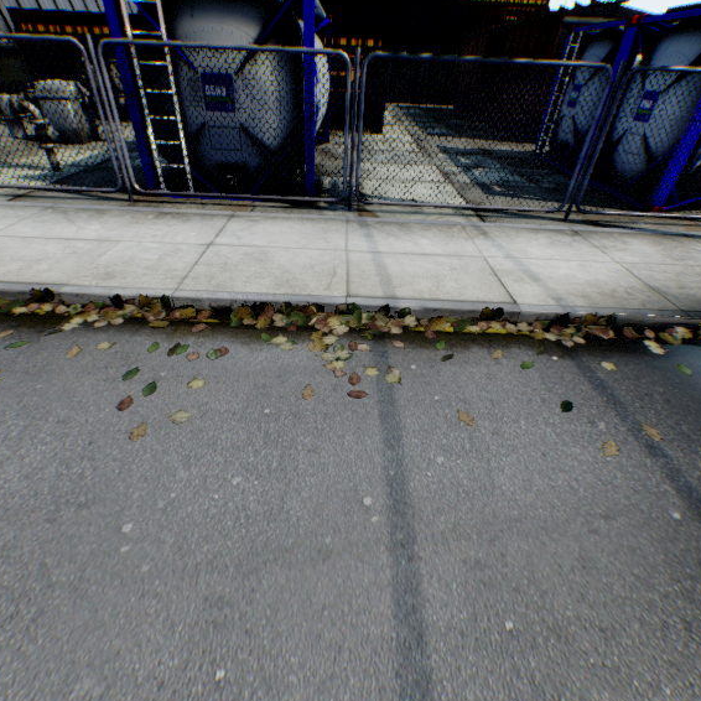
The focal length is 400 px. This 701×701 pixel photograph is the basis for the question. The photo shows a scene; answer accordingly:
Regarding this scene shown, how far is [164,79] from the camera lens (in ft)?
20.4

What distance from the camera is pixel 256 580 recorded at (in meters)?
2.09

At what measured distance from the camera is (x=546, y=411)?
332 cm

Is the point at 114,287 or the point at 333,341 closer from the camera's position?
the point at 333,341

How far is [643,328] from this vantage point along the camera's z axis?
4.47 m

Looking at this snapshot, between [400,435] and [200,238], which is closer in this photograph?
[400,435]

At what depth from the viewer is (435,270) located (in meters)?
5.06

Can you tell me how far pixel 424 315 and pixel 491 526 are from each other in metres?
2.42

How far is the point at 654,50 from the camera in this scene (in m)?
8.10

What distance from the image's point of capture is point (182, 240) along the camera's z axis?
5466 millimetres

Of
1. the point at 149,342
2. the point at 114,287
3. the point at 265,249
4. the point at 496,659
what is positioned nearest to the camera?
the point at 496,659

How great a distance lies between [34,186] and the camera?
6.66m

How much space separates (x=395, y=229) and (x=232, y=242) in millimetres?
2496

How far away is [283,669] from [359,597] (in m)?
0.48

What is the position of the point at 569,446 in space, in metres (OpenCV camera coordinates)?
(1.65, 0.73, 3.02)

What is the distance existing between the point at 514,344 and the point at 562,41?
13908 mm

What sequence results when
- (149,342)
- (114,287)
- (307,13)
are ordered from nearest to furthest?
(149,342) → (114,287) → (307,13)

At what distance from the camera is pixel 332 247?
218 inches

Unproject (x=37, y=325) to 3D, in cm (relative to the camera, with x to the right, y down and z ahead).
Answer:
(-318, -25, 396)

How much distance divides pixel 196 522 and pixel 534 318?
3837 mm

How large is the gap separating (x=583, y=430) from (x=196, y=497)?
2.93m

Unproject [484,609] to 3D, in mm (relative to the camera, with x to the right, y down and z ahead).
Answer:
(697, 1354, 2042)

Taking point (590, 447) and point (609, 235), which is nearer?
point (590, 447)
